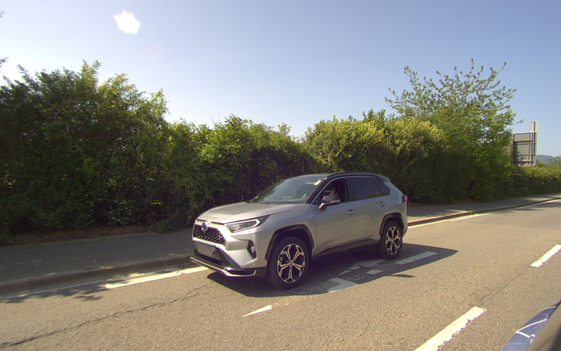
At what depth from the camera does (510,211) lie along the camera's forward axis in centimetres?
1714

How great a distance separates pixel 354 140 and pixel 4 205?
11.5 meters

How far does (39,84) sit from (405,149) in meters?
15.1

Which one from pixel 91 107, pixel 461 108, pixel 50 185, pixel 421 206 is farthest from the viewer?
pixel 461 108

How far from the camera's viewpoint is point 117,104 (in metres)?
7.94

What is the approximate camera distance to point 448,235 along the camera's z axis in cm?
1080

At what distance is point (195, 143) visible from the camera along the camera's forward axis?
386 inches

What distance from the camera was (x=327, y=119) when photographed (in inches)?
577

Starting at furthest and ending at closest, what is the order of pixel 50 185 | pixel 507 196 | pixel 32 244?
pixel 507 196
pixel 50 185
pixel 32 244

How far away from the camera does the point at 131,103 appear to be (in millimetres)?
8089

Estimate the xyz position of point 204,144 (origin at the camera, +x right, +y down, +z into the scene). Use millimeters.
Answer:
(-2273, -884, 9280)

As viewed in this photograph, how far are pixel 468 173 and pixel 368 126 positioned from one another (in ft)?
38.0

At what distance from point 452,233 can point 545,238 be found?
84.3 inches

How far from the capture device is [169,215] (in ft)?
27.2

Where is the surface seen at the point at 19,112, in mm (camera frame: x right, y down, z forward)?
(-5763, -1345, 6819)

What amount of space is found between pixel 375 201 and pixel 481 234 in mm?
5520

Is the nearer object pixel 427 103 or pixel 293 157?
pixel 293 157

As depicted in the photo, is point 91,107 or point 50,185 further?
point 91,107

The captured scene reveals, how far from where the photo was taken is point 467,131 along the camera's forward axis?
20.6m

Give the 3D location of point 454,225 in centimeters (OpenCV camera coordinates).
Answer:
(624, 174, 1144)

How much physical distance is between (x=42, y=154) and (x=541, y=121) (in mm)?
37635

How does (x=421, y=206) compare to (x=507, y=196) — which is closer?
(x=421, y=206)

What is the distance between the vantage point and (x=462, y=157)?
816 inches
